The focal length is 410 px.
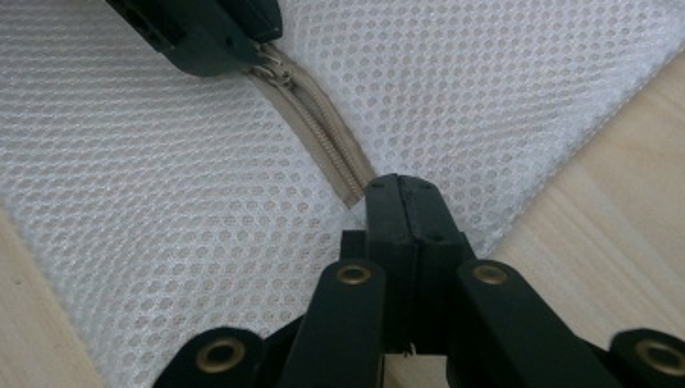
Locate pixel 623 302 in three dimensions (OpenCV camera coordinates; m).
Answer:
(0.076, 0.029, 0.106)

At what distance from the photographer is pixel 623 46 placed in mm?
121

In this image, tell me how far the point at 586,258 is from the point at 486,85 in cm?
5.7

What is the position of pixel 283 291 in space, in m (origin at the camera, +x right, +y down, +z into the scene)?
(-0.013, 0.022, 0.094)

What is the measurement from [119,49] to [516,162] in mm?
127

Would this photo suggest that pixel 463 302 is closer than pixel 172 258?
Yes

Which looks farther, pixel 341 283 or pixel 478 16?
pixel 478 16

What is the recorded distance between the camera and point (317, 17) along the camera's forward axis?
13.1 cm

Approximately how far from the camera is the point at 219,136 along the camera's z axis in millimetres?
122

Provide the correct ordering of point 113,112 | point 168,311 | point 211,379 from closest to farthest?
1. point 211,379
2. point 168,311
3. point 113,112

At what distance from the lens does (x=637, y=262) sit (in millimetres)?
109

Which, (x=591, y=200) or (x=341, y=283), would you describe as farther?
(x=591, y=200)

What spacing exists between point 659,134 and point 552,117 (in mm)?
36

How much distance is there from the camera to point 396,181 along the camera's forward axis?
0.091 metres

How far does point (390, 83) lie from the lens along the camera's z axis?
12.3 centimetres

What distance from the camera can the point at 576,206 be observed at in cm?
11.4

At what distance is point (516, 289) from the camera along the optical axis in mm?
63

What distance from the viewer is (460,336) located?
0.219ft

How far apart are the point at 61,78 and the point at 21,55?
0.016 m

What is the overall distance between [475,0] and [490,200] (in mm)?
71

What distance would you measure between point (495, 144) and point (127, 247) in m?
0.106

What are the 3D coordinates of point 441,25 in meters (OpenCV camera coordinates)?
(0.032, -0.054, 0.128)

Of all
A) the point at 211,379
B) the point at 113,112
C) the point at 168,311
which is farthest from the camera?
the point at 113,112
